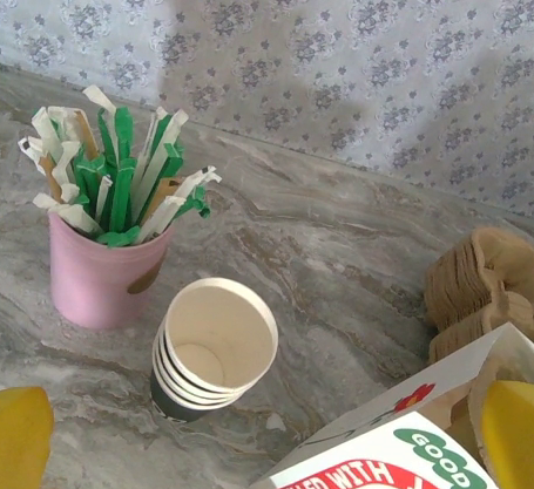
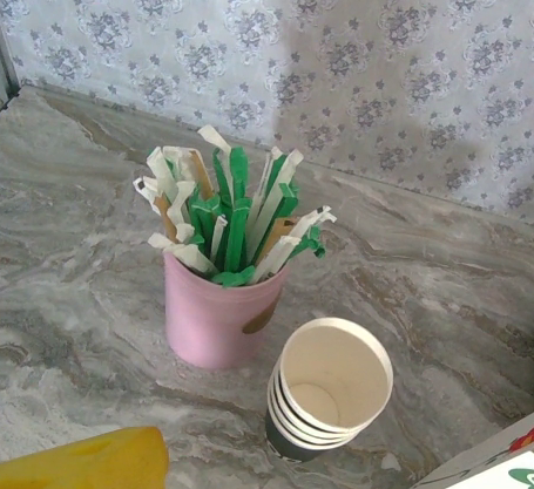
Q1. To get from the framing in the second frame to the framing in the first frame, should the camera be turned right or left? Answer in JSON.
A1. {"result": "right"}

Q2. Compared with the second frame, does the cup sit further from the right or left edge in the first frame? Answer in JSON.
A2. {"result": "right"}

